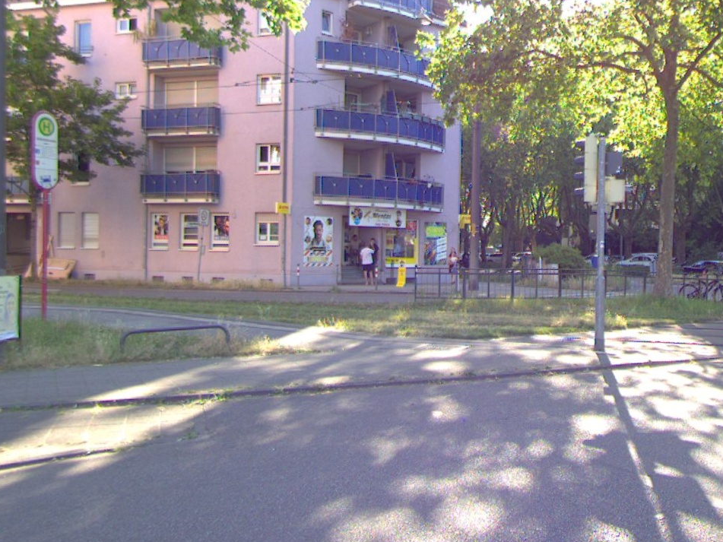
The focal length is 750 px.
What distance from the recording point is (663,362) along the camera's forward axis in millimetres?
10224

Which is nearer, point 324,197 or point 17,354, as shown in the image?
point 17,354

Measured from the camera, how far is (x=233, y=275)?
30.0 meters

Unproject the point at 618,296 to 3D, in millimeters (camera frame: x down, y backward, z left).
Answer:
(694, -20036, -7135)

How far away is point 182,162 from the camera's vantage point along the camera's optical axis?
3436 cm

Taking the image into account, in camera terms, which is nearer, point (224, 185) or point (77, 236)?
point (224, 185)

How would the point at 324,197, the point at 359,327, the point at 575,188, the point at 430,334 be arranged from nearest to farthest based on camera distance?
the point at 575,188 < the point at 430,334 < the point at 359,327 < the point at 324,197

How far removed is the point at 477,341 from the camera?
1261 cm

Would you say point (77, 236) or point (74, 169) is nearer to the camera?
point (74, 169)

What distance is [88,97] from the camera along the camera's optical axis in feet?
104

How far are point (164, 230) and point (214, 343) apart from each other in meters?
22.9

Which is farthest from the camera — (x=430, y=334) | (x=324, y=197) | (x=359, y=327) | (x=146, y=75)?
(x=146, y=75)

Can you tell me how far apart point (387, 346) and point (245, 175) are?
21243 mm

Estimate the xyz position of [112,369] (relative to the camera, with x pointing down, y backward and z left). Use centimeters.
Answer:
(120, -1022, 310)

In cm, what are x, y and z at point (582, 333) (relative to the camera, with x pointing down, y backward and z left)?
(115, -1381, -419)

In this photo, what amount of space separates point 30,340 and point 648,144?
67.6 feet

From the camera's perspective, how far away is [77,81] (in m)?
30.7

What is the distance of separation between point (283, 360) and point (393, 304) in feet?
31.6

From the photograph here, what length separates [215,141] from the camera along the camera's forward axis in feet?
108

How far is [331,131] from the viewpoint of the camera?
32170 mm

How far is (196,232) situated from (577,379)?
2637 centimetres

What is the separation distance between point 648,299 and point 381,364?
11.5 m

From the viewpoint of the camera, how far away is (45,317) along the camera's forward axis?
14375mm
